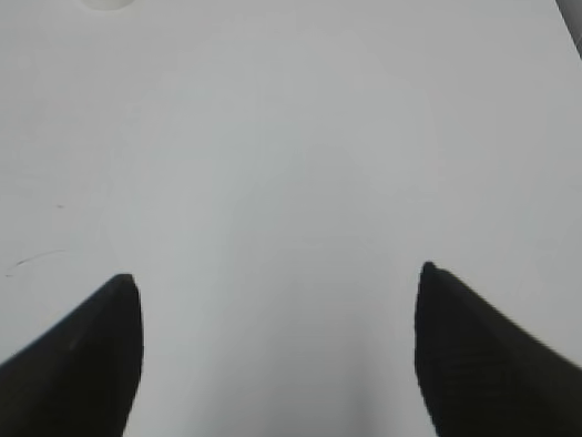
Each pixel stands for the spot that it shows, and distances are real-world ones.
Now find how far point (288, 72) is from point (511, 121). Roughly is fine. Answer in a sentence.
The Euclidean distance from point (511, 121) to point (288, 72) measures 0.19 meters.
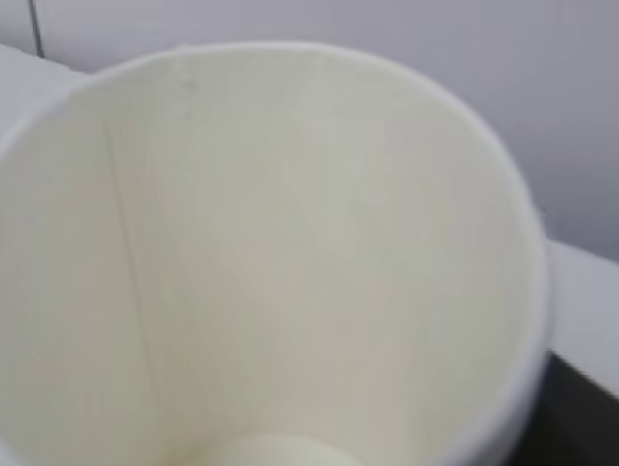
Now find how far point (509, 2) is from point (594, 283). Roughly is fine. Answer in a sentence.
The Euclidean distance from point (594, 283) to point (509, 2) measures 0.11 meters.
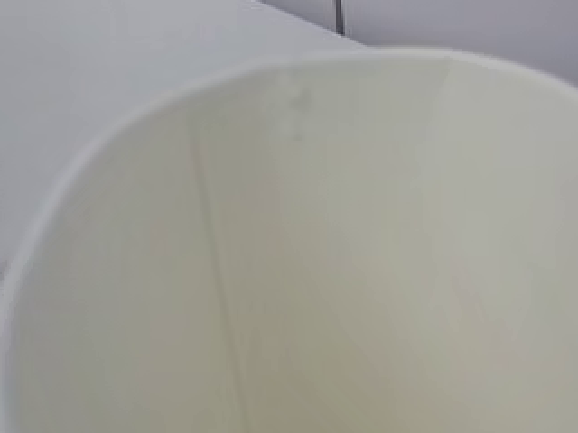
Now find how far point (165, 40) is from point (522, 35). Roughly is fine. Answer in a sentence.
The Euclidean distance from point (522, 35) to point (165, 40) measures 0.19 meters.
